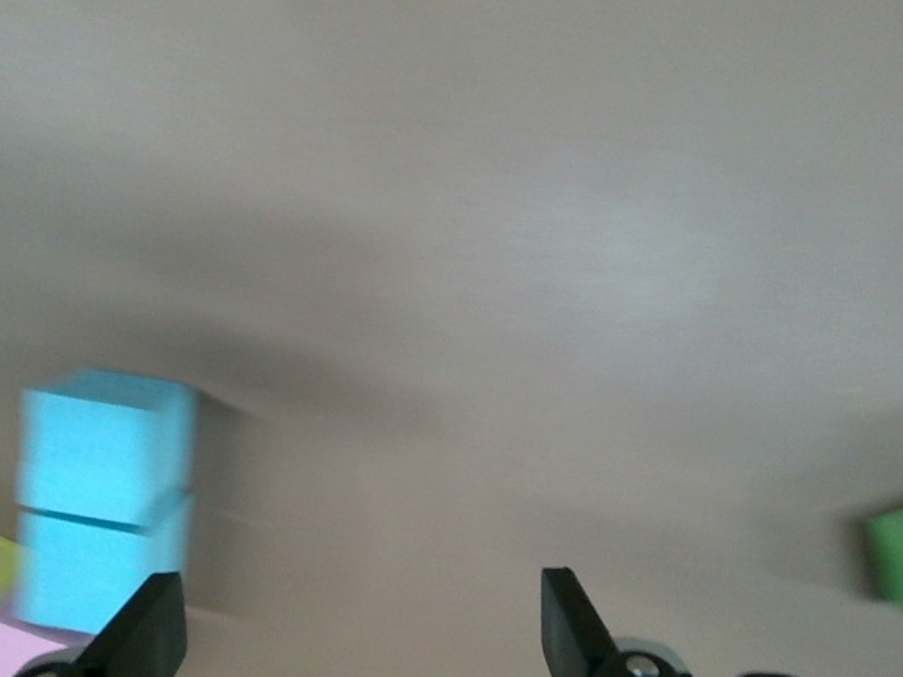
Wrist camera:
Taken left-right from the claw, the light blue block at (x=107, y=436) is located 13.2 cm left.
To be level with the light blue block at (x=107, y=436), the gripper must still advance 13.1 cm.
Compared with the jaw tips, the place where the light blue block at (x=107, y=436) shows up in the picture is higher.
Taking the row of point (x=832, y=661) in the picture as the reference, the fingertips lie above it.
